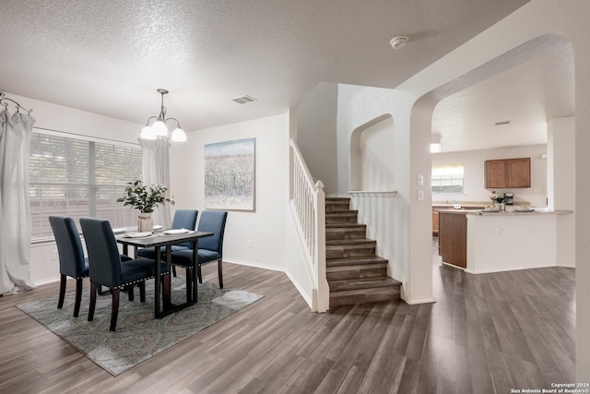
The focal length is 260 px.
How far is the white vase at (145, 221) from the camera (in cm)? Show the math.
Edge pixels: (145, 212), (145, 232)
True size: about 21.9 cm
Size in pixels = 232 - 212 = 20 px
Depth = focal length * true size / size in pixels = 260 * 21.9 / 20 = 284.7 cm
